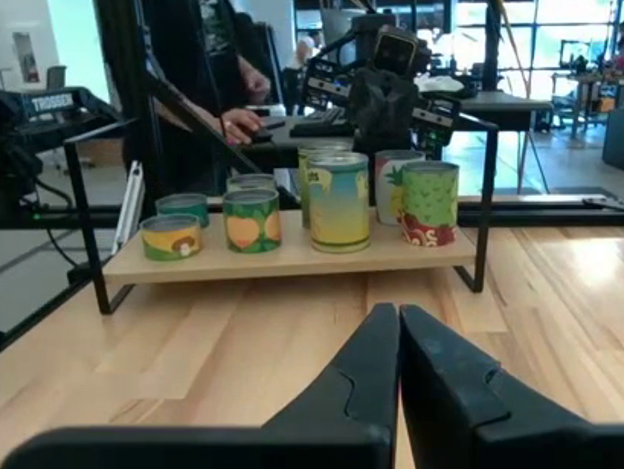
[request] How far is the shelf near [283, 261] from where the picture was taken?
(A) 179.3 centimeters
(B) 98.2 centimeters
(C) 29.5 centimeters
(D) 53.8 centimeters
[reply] (D)
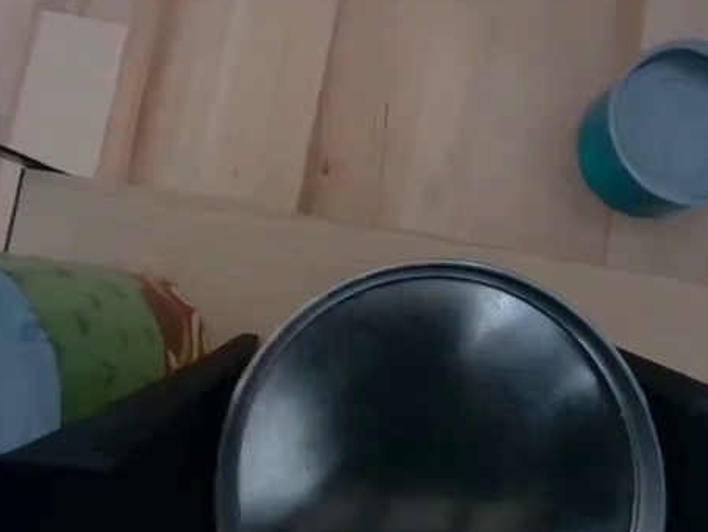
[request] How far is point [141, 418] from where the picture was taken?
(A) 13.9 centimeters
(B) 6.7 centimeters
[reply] (B)
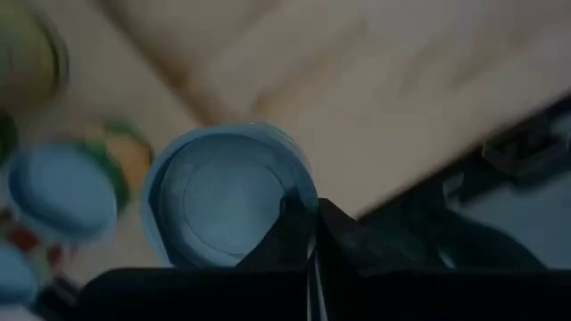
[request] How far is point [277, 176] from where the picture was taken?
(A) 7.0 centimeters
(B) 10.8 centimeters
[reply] (B)
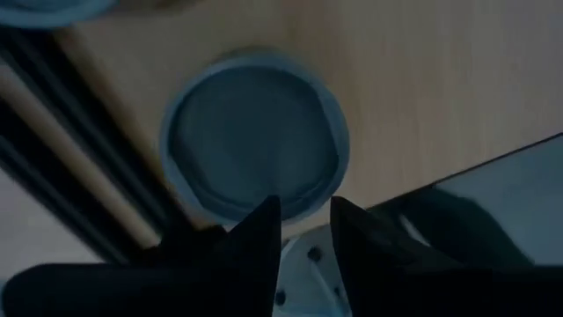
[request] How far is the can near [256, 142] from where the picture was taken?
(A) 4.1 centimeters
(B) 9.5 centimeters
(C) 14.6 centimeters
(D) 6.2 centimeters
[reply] (C)
